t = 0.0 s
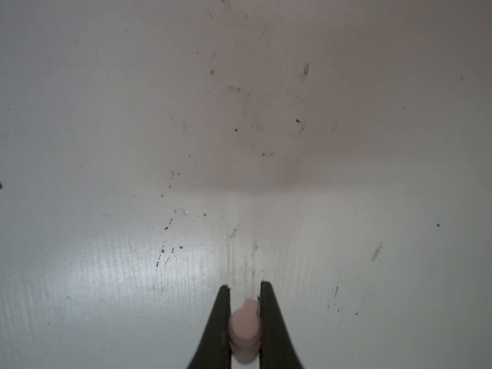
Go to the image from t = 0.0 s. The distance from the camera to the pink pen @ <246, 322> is 0.072m.
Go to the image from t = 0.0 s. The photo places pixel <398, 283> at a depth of 0.181m.
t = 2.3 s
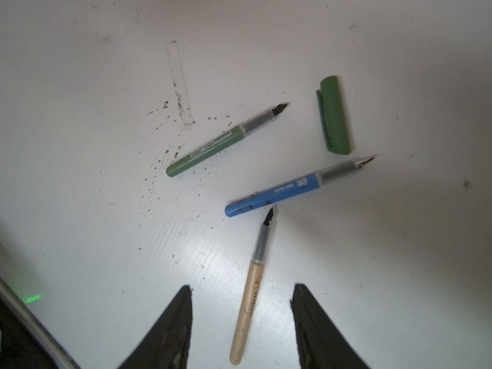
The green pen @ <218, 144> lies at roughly 0.179m from the camera.
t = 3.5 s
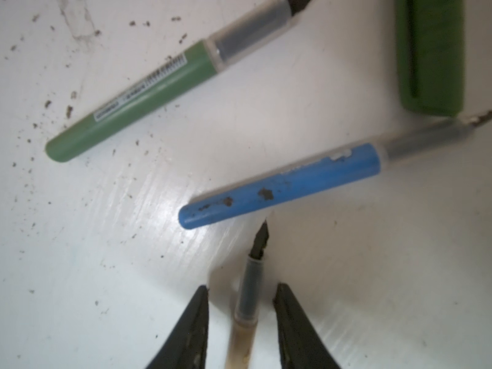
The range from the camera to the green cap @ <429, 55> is 0.067m.
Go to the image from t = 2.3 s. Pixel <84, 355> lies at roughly 0.215m from the camera.
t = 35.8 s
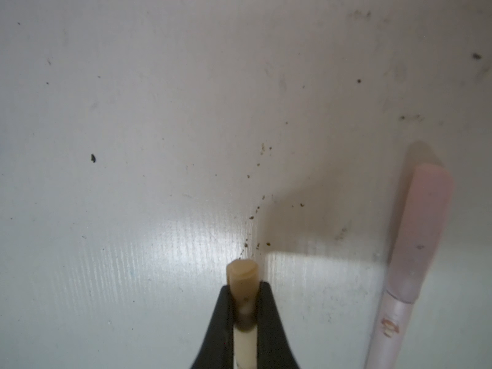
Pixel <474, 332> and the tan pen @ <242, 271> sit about 0.125m from each other.
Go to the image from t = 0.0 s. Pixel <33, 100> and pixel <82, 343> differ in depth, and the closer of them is pixel <33, 100>.
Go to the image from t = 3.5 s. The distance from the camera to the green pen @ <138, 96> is 0.076m.
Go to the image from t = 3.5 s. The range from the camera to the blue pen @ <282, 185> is 0.078m.
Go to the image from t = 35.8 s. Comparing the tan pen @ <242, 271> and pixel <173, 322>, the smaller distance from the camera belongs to the tan pen @ <242, 271>.
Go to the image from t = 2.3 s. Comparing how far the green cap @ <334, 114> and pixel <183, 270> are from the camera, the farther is pixel <183, 270>.
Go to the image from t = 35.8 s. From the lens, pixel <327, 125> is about 0.095m away.
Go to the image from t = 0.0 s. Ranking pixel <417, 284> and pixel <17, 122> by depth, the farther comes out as pixel <417, 284>.
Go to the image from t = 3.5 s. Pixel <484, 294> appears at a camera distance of 0.090m.
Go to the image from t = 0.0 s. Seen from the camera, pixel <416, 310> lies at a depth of 0.190m.
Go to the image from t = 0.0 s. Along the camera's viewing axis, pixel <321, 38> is 0.129m out.
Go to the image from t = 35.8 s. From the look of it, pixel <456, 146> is 0.089m from the camera.
